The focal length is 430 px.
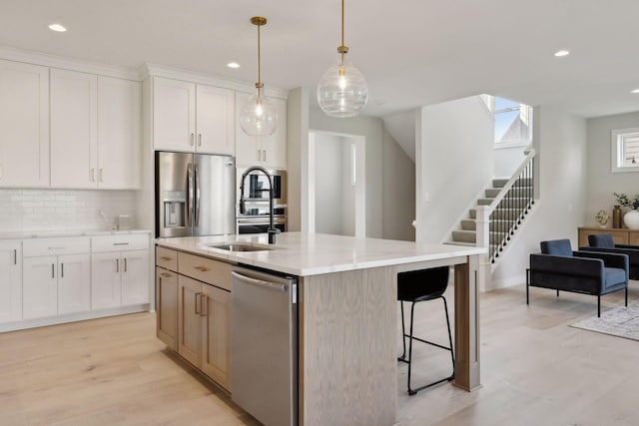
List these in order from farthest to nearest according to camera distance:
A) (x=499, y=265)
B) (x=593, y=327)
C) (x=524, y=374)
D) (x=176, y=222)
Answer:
(x=499, y=265) > (x=176, y=222) > (x=593, y=327) > (x=524, y=374)

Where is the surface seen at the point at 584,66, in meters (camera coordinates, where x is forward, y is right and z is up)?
(4.66, 2.87, 1.59)

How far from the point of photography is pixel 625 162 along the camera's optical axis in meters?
7.29

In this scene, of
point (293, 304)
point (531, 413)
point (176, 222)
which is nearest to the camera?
point (293, 304)

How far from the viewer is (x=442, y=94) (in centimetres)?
584

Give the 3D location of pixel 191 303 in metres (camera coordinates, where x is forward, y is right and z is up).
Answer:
(2.85, -0.85, -0.60)

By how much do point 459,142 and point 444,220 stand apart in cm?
141

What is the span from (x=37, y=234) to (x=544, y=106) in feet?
22.5

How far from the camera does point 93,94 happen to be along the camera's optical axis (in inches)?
179

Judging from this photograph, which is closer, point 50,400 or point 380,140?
point 50,400

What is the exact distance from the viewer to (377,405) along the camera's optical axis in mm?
2162

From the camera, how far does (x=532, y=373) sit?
2.92 m

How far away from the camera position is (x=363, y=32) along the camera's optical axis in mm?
3701

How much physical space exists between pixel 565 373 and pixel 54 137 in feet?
16.1

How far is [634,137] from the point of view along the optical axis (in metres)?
7.18

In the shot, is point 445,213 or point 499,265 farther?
point 445,213

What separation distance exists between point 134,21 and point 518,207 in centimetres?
589

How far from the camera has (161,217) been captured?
4.66m

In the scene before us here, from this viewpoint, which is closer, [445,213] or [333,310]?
[333,310]

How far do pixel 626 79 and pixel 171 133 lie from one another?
17.6ft

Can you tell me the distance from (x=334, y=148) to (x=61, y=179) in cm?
693

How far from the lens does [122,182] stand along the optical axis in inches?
187

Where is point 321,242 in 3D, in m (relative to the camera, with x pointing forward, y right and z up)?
(2.97, 0.02, -0.21)
